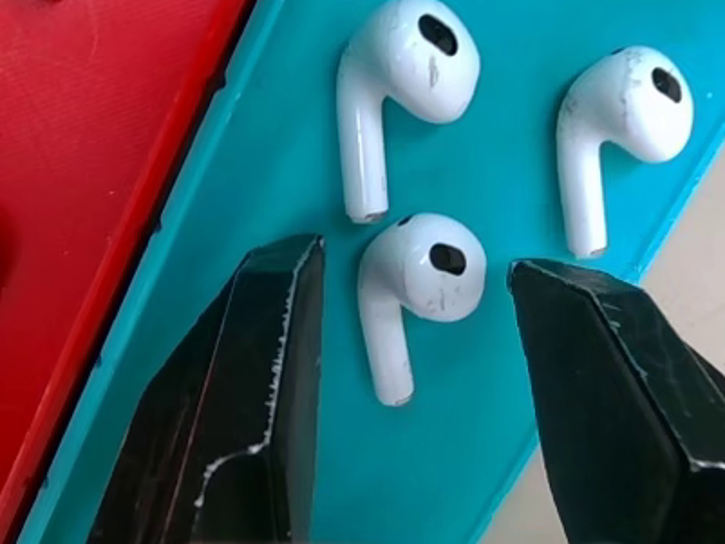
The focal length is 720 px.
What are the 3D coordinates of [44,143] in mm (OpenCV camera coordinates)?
(-43, -17, 96)

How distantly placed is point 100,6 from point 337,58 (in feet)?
0.104

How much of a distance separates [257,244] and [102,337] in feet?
0.110

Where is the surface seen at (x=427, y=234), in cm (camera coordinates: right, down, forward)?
(0.9, -0.5, 10.0)

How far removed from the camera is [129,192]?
0.325ft

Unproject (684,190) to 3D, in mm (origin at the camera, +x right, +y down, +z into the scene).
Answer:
(52, -13, 115)

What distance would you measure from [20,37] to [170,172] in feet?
0.125

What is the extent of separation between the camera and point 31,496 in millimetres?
81

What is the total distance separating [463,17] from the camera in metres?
0.099

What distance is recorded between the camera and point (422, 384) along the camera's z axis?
11.7cm

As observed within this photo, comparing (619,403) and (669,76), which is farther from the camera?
(669,76)

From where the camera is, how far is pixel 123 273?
72 millimetres

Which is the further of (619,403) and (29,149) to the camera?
(29,149)

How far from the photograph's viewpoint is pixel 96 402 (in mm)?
74

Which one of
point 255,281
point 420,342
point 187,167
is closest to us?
point 187,167

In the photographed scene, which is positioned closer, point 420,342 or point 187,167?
point 187,167

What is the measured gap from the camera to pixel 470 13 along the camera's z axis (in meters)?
0.099

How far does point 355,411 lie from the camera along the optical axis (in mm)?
116

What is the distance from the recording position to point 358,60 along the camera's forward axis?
0.301ft

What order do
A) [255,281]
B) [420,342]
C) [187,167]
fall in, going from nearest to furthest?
1. [187,167]
2. [255,281]
3. [420,342]

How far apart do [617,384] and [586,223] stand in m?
0.040

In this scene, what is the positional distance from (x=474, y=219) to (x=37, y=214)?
0.207ft

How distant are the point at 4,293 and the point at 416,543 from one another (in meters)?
0.079
